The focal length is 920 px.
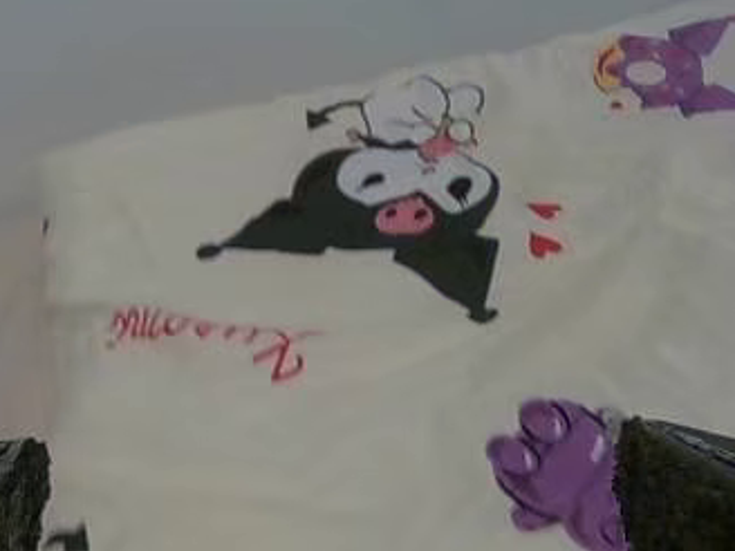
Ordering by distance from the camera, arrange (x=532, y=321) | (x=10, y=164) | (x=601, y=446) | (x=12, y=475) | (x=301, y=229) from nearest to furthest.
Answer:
(x=12, y=475), (x=601, y=446), (x=532, y=321), (x=301, y=229), (x=10, y=164)

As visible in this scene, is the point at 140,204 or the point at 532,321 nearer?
the point at 532,321

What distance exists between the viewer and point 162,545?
0.434 meters

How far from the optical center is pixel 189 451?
0.485 m

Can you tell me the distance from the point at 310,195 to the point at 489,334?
19.6 cm

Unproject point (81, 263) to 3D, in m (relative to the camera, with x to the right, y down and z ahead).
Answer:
(-0.206, -0.009, 0.650)

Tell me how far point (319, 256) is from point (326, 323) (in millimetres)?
70

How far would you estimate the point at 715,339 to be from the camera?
52.6 cm

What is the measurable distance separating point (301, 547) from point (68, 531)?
0.127 meters

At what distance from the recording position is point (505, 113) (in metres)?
0.720

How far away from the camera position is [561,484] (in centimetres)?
44.9

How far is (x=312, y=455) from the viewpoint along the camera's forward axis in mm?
476

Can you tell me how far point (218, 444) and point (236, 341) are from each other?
0.085 metres

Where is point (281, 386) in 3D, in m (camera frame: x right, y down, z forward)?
(-0.049, 0.063, 0.520)

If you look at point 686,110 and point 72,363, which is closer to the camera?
point 72,363

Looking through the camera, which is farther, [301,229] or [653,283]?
[301,229]

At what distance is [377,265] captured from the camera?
0.603m

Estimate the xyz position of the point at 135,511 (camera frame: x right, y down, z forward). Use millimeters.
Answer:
(-119, 121, 454)

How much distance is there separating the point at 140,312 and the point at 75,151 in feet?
0.751

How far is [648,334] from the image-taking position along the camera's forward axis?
53.3 centimetres

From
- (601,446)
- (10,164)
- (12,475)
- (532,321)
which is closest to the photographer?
(12,475)

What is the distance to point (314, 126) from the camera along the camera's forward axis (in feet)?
2.400

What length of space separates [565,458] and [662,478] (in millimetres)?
374
